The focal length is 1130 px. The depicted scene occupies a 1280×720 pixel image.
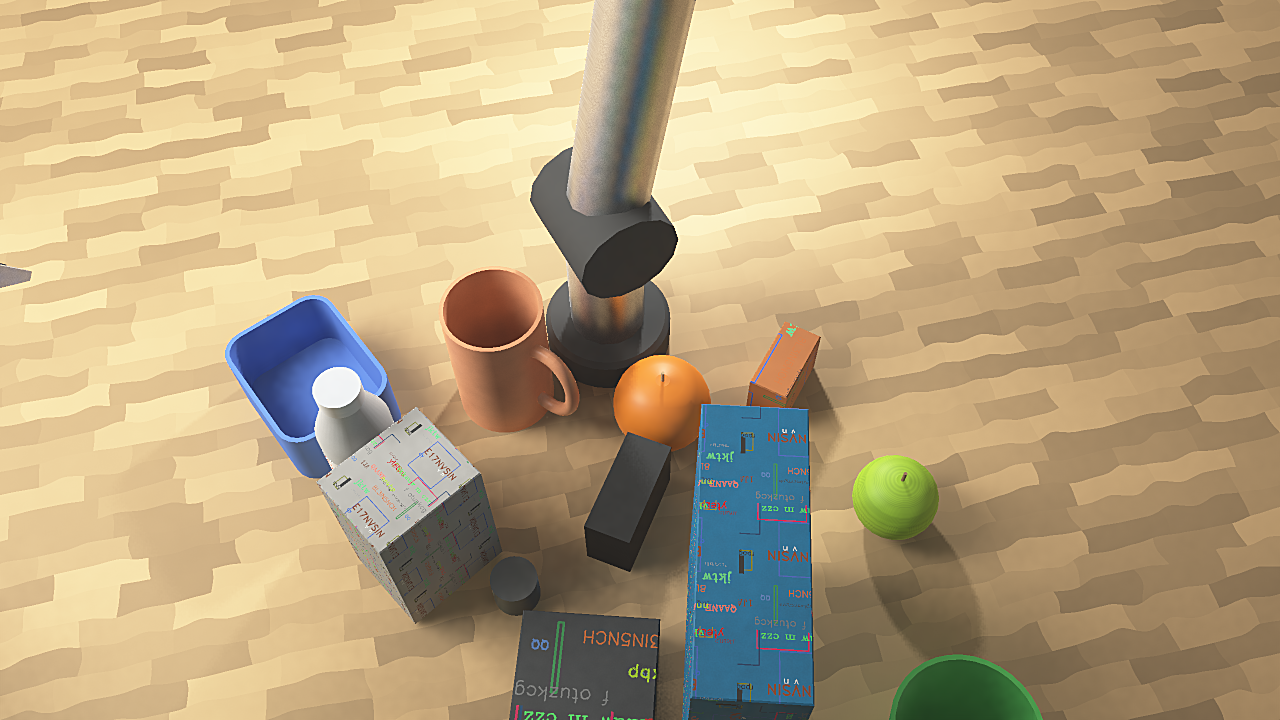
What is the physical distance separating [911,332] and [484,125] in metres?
0.43

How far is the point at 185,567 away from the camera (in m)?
0.81

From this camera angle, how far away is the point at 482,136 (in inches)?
40.48

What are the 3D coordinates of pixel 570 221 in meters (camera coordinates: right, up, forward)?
(-0.046, 0.092, 0.754)

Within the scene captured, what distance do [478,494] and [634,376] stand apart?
0.16 m

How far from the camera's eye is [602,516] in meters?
0.77

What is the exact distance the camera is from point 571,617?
2.459ft

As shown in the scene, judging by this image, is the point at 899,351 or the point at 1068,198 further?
the point at 1068,198

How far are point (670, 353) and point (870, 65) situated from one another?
1.236 feet

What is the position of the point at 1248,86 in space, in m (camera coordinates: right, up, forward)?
(0.567, 0.255, 1.058)

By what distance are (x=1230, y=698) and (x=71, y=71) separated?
1104 mm

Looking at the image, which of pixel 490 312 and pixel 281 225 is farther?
pixel 281 225

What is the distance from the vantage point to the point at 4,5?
1124 millimetres

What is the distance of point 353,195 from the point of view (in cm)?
99.2

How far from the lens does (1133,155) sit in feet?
3.32

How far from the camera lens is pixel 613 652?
2.418 feet

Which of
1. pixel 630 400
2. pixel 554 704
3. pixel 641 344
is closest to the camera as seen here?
pixel 554 704
